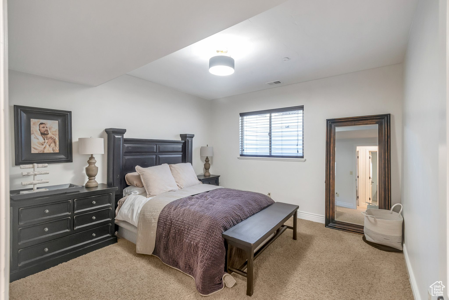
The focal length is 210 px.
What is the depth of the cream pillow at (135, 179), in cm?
321.9
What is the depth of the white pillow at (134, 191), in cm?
311.9
